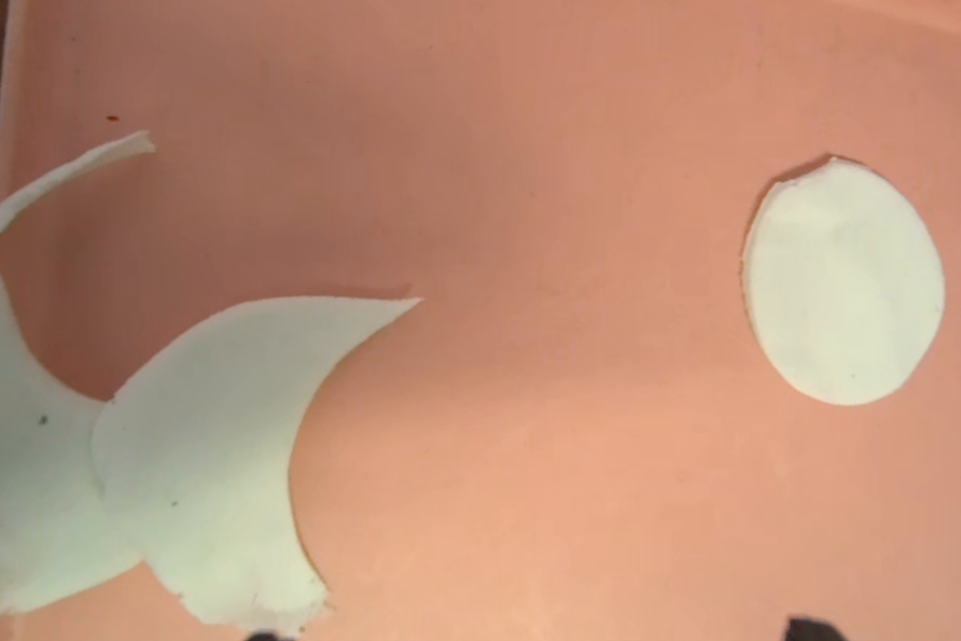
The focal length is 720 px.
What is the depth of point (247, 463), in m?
0.16
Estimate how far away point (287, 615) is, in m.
0.17
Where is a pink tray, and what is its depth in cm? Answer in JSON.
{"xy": [587, 8], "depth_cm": 19.1}
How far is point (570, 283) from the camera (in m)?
0.19
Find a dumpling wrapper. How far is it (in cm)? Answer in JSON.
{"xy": [846, 288], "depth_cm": 21.2}
